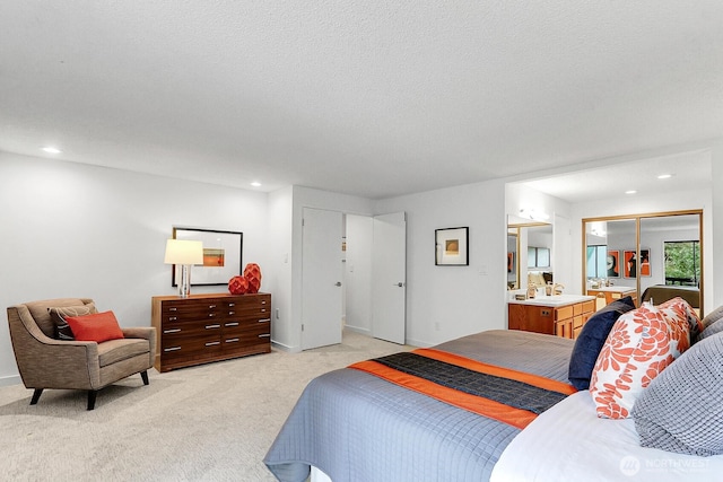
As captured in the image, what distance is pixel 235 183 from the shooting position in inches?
190

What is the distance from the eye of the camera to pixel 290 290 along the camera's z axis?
4809 millimetres

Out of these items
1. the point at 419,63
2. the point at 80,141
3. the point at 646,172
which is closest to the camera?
the point at 419,63

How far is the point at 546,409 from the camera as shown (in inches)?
54.1

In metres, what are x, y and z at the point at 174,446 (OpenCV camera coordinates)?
(-1.22, 1.35, 2.34)

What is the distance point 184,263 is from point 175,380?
1285 millimetres

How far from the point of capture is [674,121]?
8.55 ft

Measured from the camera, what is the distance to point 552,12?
1501 millimetres

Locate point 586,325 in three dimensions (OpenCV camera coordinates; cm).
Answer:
(106, 40, 169)

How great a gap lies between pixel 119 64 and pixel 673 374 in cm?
276

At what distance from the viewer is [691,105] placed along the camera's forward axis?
2348 mm

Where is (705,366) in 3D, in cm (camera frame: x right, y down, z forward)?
(97, 35, 100)

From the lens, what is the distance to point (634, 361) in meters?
1.28

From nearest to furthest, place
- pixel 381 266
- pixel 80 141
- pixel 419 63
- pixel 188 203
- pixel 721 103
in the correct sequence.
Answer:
pixel 419 63 → pixel 721 103 → pixel 80 141 → pixel 188 203 → pixel 381 266

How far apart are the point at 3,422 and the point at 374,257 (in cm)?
447

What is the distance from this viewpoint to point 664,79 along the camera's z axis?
202cm

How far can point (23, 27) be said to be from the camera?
5.36 ft

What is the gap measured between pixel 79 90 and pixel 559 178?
456 cm

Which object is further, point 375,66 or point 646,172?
point 646,172

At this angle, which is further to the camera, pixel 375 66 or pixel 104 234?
pixel 104 234

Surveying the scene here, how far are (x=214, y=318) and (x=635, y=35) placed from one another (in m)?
4.41

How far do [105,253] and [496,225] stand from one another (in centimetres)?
460

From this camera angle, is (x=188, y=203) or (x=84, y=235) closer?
(x=84, y=235)
